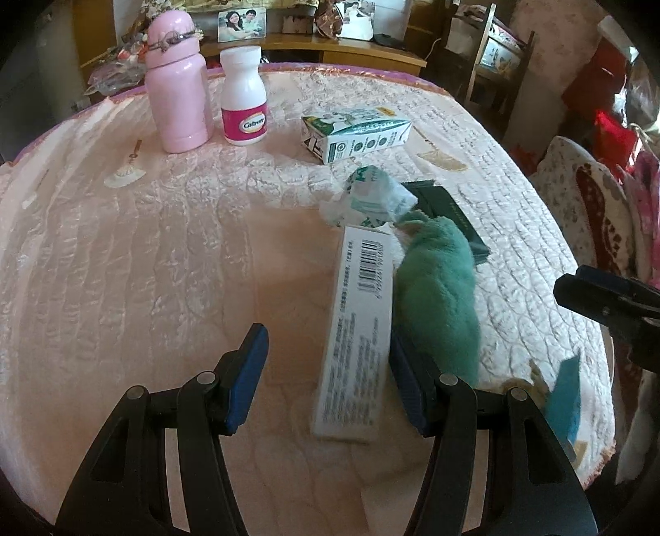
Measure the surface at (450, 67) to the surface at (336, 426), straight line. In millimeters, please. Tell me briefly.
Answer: approx 1575 millimeters
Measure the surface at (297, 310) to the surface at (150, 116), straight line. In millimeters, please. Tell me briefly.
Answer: approx 405 millimeters
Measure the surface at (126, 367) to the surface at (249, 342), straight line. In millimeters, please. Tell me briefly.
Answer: approx 110 millimeters
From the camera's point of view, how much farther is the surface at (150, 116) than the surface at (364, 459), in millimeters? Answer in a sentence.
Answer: It's 168 millimeters deeper.
